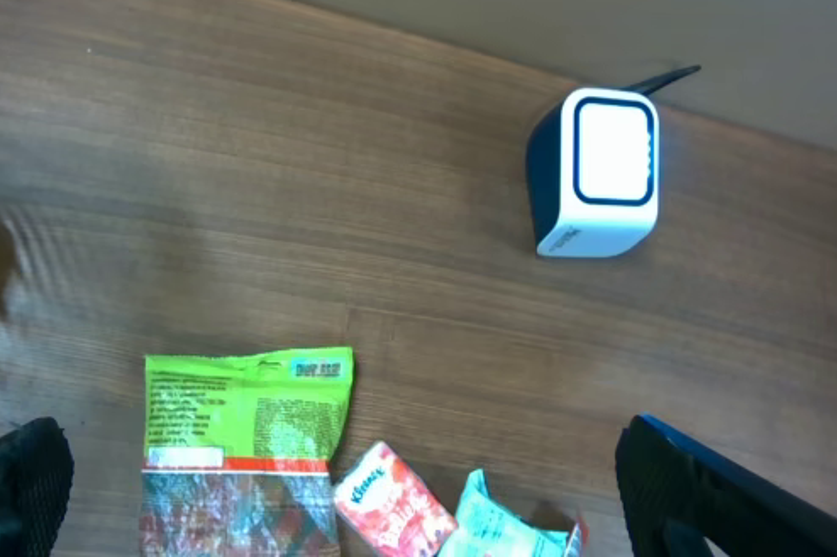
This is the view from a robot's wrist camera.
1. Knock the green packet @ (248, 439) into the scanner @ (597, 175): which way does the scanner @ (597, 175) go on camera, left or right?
right
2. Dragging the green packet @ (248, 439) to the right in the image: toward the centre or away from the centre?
toward the centre
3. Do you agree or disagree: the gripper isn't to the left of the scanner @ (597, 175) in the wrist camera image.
disagree
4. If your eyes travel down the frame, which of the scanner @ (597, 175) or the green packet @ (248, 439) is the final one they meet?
the green packet
